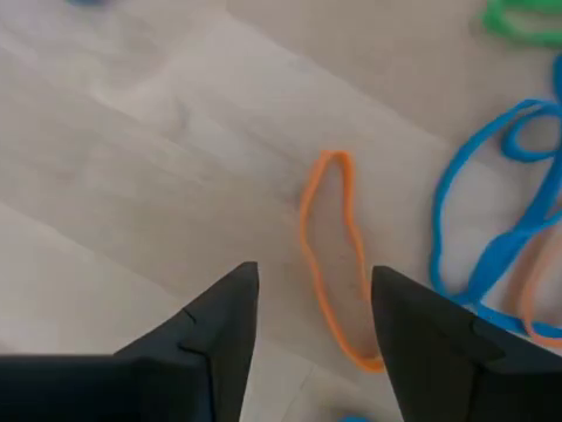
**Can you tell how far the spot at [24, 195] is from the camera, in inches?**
I'd estimate 5.2in.

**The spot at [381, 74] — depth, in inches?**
About 5.2in.

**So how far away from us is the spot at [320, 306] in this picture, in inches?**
About 5.4in from the camera.

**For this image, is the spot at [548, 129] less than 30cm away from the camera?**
Yes.

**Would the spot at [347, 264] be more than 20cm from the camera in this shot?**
No.

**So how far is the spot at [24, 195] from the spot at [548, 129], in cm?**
It comes to 18.7cm.

